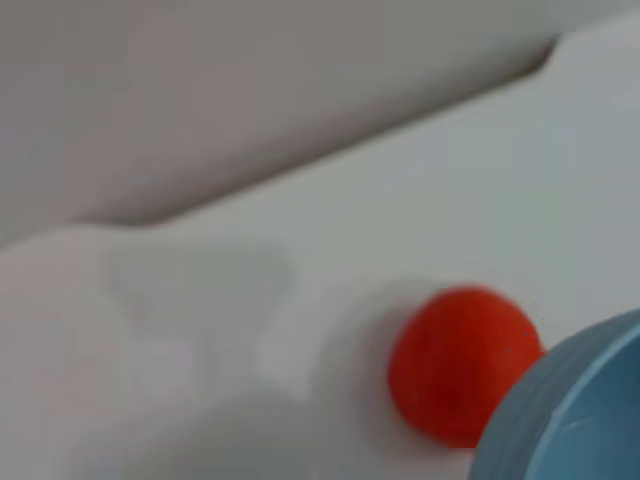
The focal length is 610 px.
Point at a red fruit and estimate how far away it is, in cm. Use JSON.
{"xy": [470, 342], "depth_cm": 29.3}
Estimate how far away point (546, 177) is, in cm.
41.6
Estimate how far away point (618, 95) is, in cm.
45.9
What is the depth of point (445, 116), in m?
0.43
